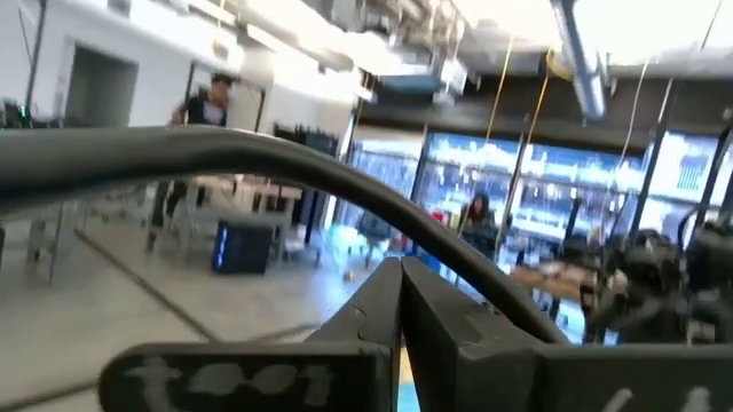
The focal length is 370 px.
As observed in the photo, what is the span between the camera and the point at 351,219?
202.63 inches

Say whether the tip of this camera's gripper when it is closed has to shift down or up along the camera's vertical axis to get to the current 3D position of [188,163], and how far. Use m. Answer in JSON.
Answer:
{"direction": "up", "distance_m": 0.025}

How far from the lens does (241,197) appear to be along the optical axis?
12.154ft

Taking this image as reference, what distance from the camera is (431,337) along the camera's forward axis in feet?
0.244

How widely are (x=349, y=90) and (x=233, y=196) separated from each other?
241.9cm

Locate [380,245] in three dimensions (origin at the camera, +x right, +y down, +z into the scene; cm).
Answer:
(15.3, 46.3, 479.5)

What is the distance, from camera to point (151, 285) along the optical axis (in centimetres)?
288.3

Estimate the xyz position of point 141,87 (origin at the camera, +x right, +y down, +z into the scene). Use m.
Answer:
(-2.718, -1.459, 4.389)

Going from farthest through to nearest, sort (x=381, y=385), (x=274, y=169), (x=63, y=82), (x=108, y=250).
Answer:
(x=63, y=82) > (x=108, y=250) > (x=274, y=169) > (x=381, y=385)

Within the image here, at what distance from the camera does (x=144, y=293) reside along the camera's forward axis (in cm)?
271.2

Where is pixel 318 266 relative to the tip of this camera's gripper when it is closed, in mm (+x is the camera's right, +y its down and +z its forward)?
(-632, 685, 4515)

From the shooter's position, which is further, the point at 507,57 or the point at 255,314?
the point at 507,57

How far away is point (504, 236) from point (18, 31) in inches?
206.70

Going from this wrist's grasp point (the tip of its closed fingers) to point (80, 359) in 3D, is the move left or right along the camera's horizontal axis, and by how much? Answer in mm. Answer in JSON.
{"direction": "left", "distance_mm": 1421}

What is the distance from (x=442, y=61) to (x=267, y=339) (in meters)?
3.495

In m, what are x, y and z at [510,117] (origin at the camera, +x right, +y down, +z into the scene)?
(1.657, -1.083, 4.337)

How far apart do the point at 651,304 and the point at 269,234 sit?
346.2 cm

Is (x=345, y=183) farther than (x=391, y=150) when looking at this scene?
No

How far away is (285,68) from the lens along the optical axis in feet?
16.097

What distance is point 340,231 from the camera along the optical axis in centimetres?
515.8

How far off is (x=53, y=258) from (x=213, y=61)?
10.256ft

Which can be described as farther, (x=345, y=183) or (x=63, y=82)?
(x=63, y=82)

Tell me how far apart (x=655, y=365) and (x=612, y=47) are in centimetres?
438.7

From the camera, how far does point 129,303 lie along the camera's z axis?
98.19 inches

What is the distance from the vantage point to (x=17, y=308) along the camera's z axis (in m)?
2.118

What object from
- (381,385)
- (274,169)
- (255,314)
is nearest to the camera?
(381,385)

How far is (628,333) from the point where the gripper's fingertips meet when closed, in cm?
51.5
